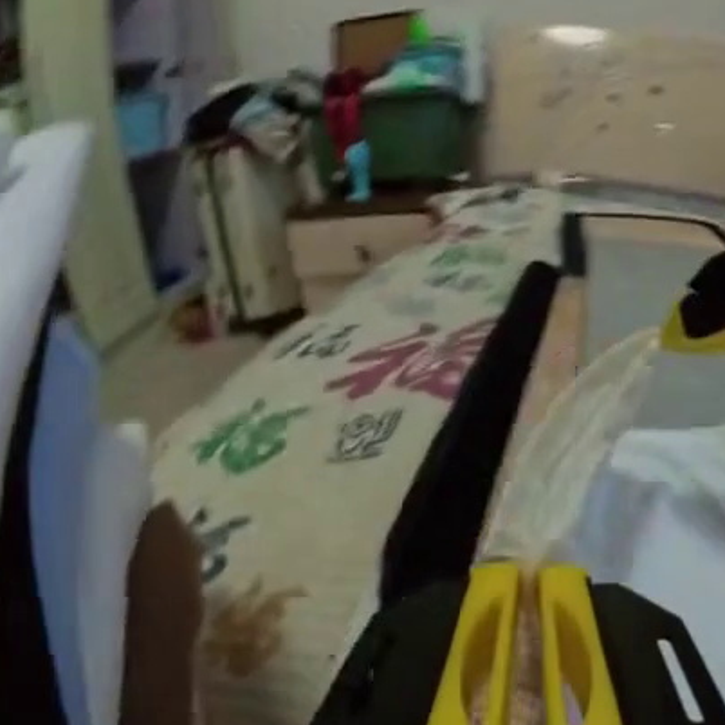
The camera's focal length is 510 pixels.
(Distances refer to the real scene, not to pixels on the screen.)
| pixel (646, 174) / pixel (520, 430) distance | 1.90 metres |
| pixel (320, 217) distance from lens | 2.00 metres |
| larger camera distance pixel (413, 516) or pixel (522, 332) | pixel (522, 332) |
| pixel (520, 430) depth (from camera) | 0.46 metres |
